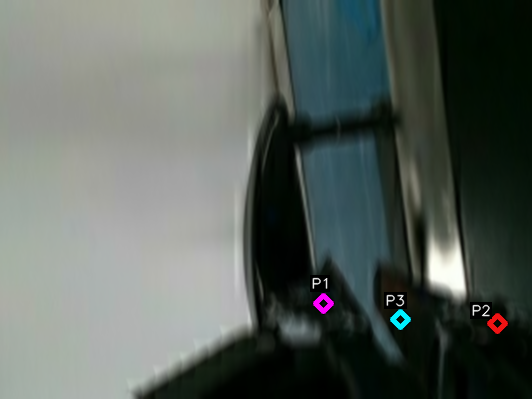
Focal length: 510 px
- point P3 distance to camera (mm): 158
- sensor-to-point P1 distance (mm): 134
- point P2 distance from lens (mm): 119
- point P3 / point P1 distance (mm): 37
